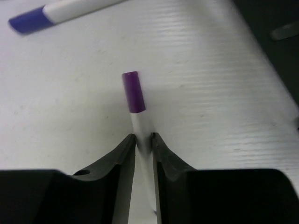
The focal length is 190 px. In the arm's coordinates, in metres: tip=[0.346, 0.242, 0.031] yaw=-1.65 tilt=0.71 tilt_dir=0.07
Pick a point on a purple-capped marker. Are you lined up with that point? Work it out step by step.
Purple-capped marker: at (133, 92)
Where the gripper would land, going straight down: (144, 137)
Error right in the image ≈ -0.006 m
Error up in the image ≈ 0.036 m
Image right, in the arm's axes = (cos(yaw), sin(yaw)) = (cos(-1.65), sin(-1.65)) = (-0.079, -0.997)
Image up, in the arm's axes = (-sin(yaw), cos(yaw)) = (0.997, -0.079)
Move = error right × image right + error up × image up = -0.006 × (-0.079, -0.997) + 0.036 × (0.997, -0.079) = (0.036, 0.003) m
Goal = tip + move = (0.346, 0.242) + (0.036, 0.003) = (0.382, 0.245) m
Distance to move = √(0.036² + 0.003²) = 0.036 m
Lined up (within 0.02 m)? 0.036 ≥ 0.02, so no
